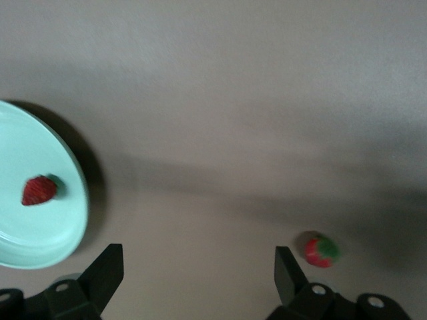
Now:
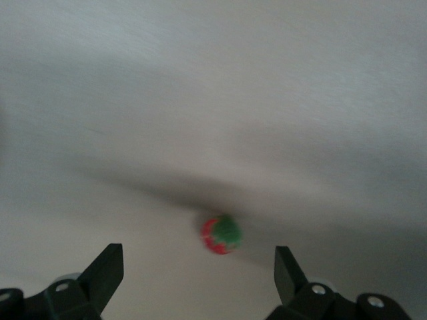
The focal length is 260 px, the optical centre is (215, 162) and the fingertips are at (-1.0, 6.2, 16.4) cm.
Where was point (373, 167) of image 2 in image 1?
out of view
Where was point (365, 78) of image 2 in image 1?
out of view
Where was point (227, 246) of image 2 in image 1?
[330, 260]
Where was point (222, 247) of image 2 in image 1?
[326, 261]
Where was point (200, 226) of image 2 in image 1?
[303, 245]
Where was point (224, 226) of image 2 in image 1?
[326, 244]
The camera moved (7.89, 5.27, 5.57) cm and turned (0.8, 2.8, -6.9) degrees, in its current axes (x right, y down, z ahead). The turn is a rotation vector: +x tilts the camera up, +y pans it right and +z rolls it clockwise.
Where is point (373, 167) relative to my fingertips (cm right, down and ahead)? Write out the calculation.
Match in image 1: out of view, so can't triangulate
Estimated depth ≈ 20.0 cm
Right of the camera = (x - centre x) * depth / focal length = (373 - 215) * 20.0 / 260 = 12.2 cm
Down from the camera = (y - centre y) * depth / focal length = (167 - 162) * 20.0 / 260 = 0.4 cm
Offset = (right, down, depth) - fingertips = (12.2, 0.4, 20.0) - (-1.0, 6.2, 16.4) = (13.2, -5.8, 3.6) cm
Is that point where the fingertips would close? no
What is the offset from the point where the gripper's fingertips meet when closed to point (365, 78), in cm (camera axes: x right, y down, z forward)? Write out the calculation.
Match in image 1: out of view, so can't triangulate
Estimated depth ≈ 18.4 cm
Right of the camera ≈ 10.7 cm
Down from the camera ≈ -6.1 cm
Offset = (right, down, depth) - fingertips = (10.7, -6.1, 18.4) - (-1.0, 6.2, 16.4) = (11.7, -12.3, 2.0) cm
Is that point where the fingertips would close? no
